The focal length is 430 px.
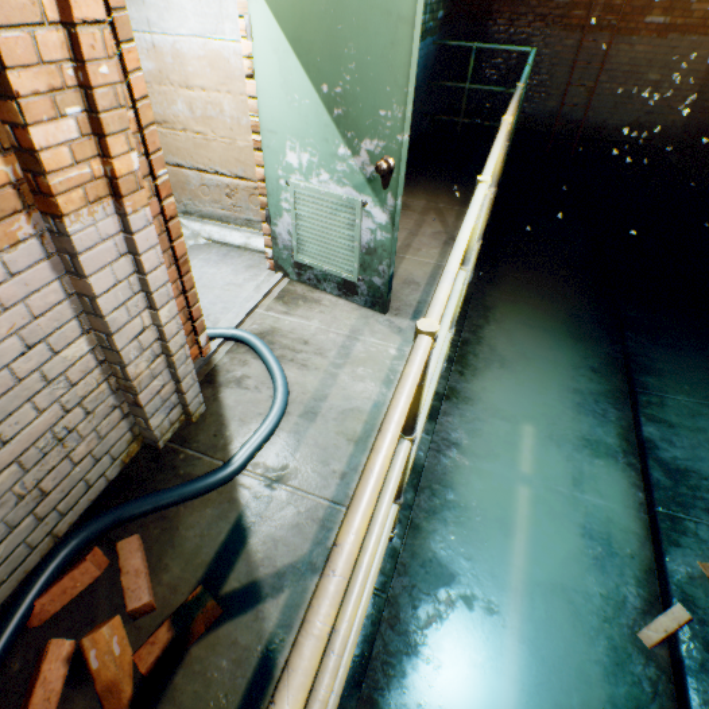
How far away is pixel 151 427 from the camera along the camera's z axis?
2.26 m

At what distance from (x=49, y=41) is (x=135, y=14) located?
2472 mm

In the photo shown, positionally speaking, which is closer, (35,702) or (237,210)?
(35,702)

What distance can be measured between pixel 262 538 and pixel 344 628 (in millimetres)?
998

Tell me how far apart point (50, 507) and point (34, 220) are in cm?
124

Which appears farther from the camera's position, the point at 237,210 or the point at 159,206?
the point at 237,210

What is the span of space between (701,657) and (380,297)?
113 inches

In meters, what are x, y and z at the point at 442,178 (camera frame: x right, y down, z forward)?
(1.13, -2.25, 5.44)

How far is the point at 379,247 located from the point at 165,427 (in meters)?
1.77

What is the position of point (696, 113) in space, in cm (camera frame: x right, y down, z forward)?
(572, -404, 712)

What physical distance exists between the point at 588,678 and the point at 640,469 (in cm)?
168

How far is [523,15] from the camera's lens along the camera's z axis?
711 centimetres

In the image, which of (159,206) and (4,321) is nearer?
(4,321)

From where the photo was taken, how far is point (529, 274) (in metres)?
5.69

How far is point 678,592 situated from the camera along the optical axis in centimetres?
277

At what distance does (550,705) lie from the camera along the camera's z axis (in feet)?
8.01

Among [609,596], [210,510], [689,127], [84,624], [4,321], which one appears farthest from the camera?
[689,127]

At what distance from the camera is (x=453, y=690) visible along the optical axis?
2472 millimetres

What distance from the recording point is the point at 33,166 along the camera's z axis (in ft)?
4.40

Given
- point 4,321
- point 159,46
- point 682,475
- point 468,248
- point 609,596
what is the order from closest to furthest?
point 4,321 < point 468,248 < point 609,596 < point 159,46 < point 682,475

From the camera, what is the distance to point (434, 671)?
2.53 metres

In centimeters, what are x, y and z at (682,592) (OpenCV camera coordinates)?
(205, 148, 277)

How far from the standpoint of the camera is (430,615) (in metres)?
2.74
